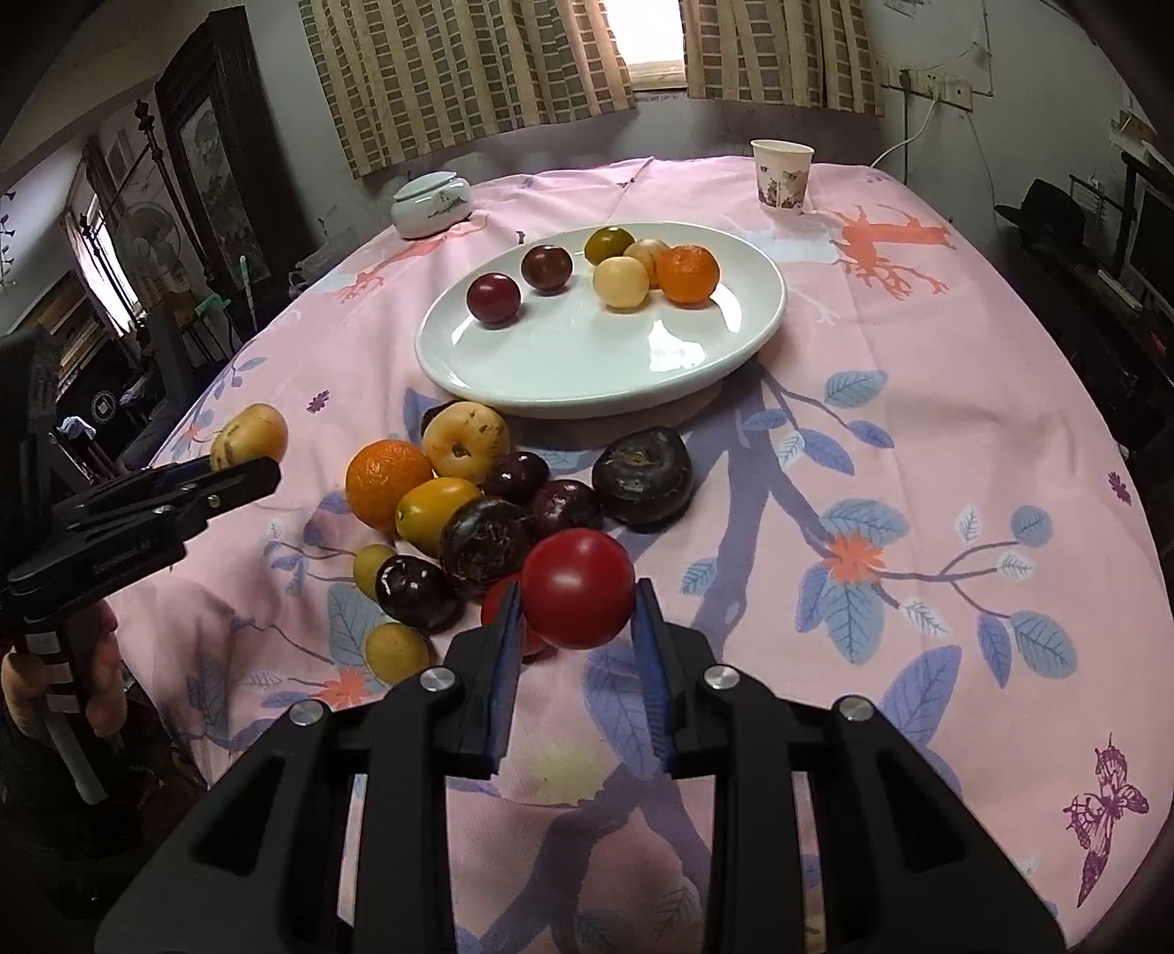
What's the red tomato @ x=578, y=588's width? My estimate is 2.8 cm.
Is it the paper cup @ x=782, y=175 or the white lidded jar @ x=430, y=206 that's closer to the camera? The paper cup is in front.
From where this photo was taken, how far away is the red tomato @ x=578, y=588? Close to 10.6 cm.
